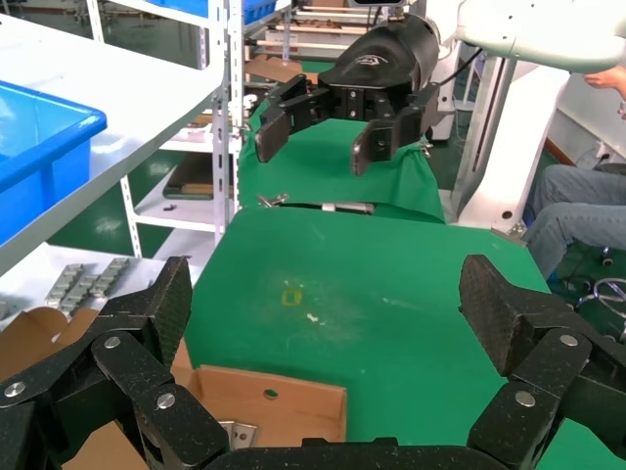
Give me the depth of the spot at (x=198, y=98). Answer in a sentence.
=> Along the camera's viewing axis, the spot at (x=198, y=98) is 24.1 inches out.
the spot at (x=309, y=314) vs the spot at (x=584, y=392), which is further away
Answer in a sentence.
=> Between the spot at (x=309, y=314) and the spot at (x=584, y=392), the one lying at greater depth is the spot at (x=309, y=314).
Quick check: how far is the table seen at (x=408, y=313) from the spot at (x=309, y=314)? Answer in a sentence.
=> From the table seen at (x=408, y=313) to the spot at (x=309, y=314) it is 6.0 inches.
